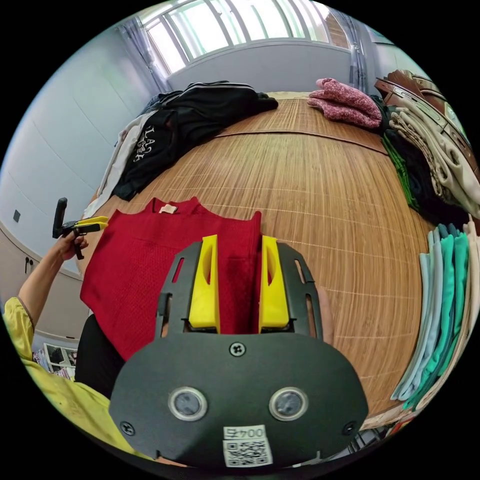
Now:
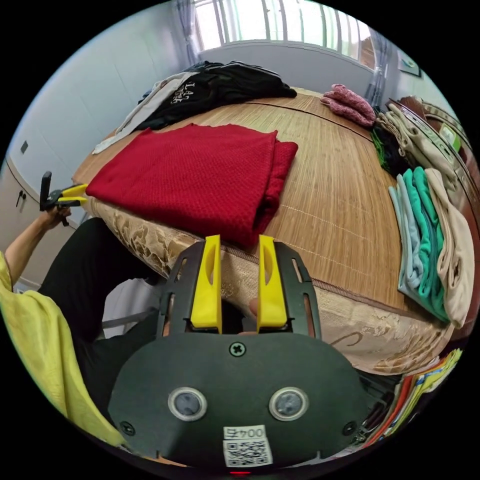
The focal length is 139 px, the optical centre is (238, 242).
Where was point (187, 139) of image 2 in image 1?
[146, 242]
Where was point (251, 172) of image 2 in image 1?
hidden
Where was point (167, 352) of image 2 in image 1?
on the gripper
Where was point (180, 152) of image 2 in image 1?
[140, 279]
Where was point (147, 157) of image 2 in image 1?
[115, 274]
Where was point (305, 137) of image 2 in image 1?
[302, 198]
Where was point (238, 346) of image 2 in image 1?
on the gripper
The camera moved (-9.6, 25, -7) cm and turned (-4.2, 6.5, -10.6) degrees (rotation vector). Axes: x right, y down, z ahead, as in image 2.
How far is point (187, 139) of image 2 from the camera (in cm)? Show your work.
Same point in image 1: (146, 242)
Lens distortion: too large to triangulate
Estimated depth ≈ 34.1 cm
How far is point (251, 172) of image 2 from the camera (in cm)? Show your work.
Same point in image 1: hidden, so can't triangulate
Estimated depth ≈ 23.4 cm
